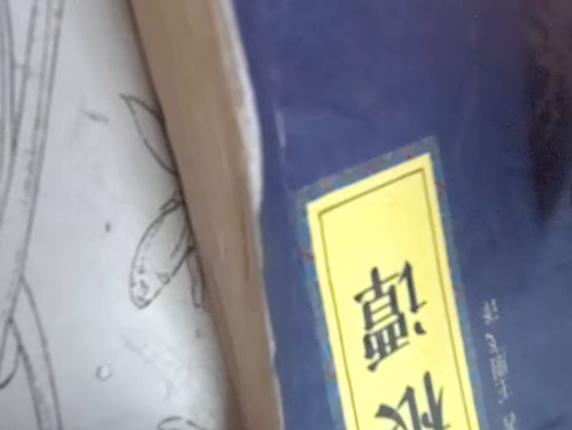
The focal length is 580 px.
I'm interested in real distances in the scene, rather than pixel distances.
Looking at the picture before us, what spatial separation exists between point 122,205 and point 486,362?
77 millimetres

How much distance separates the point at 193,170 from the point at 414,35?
0.046 meters

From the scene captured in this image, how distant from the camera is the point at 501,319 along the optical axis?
0.120 metres

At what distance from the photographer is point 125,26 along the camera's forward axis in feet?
0.287

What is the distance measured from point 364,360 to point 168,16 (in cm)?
6.1

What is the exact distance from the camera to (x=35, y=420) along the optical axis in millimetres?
82

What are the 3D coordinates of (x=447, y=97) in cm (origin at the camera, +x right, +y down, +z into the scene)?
(3.0, -2.1, 10.8)

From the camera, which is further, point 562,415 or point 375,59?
point 562,415

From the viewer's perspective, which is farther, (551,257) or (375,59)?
(551,257)

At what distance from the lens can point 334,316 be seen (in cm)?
9.7

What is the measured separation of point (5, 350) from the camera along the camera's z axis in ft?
0.263

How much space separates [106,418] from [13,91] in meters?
0.046

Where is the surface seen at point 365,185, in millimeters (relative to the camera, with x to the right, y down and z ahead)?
(14, -5, 99)

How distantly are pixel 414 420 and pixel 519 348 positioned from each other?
0.032 m

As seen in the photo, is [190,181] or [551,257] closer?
[190,181]

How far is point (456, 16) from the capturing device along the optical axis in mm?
109

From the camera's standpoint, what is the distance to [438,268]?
109 mm

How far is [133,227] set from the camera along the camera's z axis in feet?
0.292

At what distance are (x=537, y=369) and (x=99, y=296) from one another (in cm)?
9.5

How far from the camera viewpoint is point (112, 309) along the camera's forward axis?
88mm

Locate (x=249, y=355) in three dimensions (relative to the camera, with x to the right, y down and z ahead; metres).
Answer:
(-0.006, 0.021, 0.093)
